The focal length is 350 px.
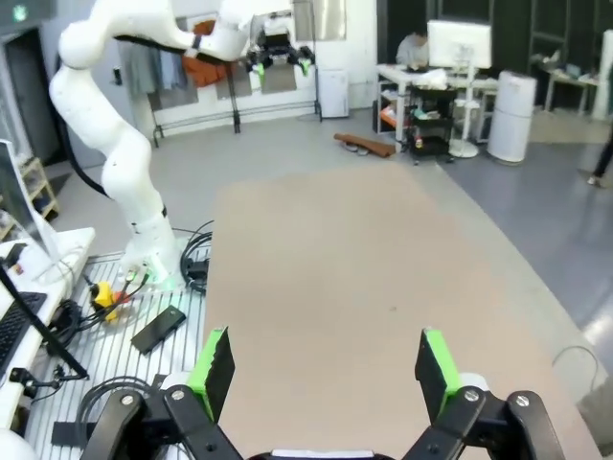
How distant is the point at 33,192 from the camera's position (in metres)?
2.499

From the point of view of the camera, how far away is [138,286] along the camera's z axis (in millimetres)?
882

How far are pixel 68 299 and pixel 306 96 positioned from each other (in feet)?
12.686

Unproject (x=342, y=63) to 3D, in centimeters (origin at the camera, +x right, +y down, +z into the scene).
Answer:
(42.6, -212.2, 384.1)

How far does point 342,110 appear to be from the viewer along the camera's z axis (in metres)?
4.008

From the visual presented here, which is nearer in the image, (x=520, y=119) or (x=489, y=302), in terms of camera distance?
(x=489, y=302)

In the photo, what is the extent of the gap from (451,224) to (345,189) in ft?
1.048

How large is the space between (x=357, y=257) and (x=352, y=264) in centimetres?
2.3

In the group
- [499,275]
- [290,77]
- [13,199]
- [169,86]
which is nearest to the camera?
[13,199]

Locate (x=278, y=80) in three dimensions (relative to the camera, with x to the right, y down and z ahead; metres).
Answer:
(-0.355, -1.911, 3.914)

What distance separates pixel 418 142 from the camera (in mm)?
2909

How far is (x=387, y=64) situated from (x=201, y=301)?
12.457 feet

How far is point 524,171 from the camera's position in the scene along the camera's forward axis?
2.831 m

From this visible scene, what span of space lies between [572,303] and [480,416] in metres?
2.160

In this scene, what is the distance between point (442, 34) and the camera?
7.829ft

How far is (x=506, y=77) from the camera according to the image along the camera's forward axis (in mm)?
2473

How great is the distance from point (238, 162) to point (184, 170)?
0.554 meters

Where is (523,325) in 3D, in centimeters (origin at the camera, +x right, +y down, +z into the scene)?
(40.8, 16.5, 55.2)

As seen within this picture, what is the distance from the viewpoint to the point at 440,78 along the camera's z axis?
2.619 m

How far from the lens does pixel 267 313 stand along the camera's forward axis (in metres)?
0.635

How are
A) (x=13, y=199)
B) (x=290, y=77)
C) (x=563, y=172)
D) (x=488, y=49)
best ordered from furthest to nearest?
(x=290, y=77) → (x=563, y=172) → (x=488, y=49) → (x=13, y=199)

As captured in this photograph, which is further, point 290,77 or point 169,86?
point 290,77

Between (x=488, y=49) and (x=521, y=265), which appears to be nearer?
(x=521, y=265)
